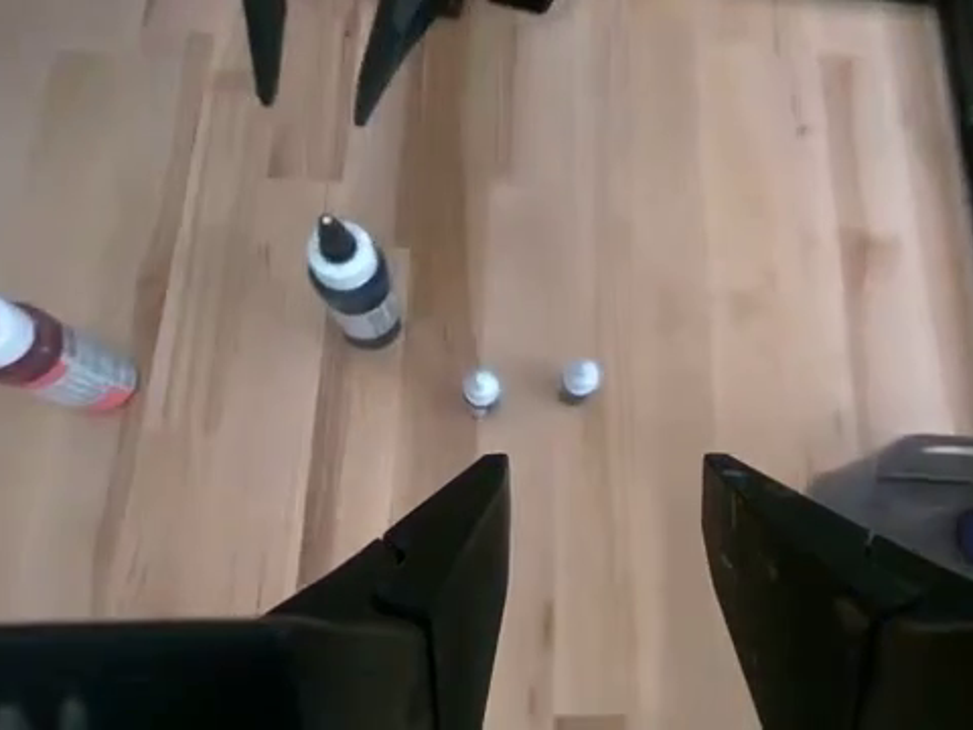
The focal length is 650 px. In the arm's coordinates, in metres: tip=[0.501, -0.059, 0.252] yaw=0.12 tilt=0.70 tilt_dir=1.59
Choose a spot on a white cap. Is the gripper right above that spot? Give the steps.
White cap: pixel (582, 376)
Where the gripper would land: (529, 558)
Error right in the picture: about 0.022 m
Error up in the picture: about 0.086 m
Picture right, in the arm's axes = (cos(yaw), sin(yaw)) = (cos(0.12), sin(0.12)) = (0.993, 0.120)
Picture up, in the arm's axes = (-sin(yaw), cos(yaw)) = (-0.120, 0.993)
Move = error right * picture right + error up * picture up = 0.022 * (0.993, 0.120) + 0.086 * (-0.120, 0.993) = (0.012, 0.088) m
Target = tip + move = (0.501, -0.059) + (0.012, 0.088) = (0.513, 0.029) m
Length of the move = sqrt(0.012^2 + 0.088^2) = 0.089 m
Lined up (within 0.02 m)? 0.089 >= 0.02, so no
